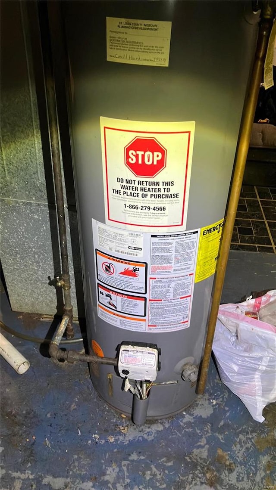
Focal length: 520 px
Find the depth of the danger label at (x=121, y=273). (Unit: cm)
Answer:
Its depth is about 154.6 cm.
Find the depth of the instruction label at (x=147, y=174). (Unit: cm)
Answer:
Its depth is about 135.4 cm.
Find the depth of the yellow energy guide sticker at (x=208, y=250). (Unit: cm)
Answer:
Its depth is about 155.2 cm.
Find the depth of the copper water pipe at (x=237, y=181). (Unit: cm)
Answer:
Its depth is about 148.0 cm.
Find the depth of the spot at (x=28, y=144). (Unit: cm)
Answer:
Its depth is about 192.1 cm.
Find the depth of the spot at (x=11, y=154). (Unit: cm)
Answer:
Its depth is about 196.0 cm.
